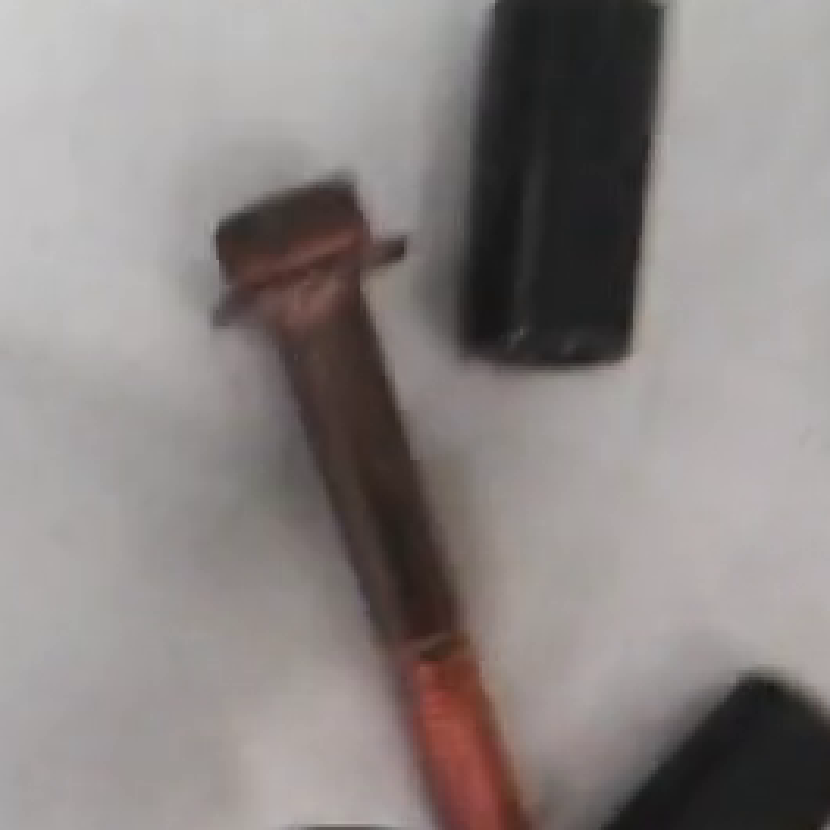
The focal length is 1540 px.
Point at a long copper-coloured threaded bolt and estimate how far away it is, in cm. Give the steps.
Pixel: (302, 249)
Edge pixels: (294, 192), (423, 782)
Apparent span = √((423 − 294)² + (782 − 192)²) = 604 px
True span ≈ 6.6 cm
Depth = focal length × true span ÷ apparent span = 1540 × 6.6 ÷ 604 = 16.8 cm
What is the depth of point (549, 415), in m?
0.179
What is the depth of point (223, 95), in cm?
16.5
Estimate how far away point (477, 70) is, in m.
0.171
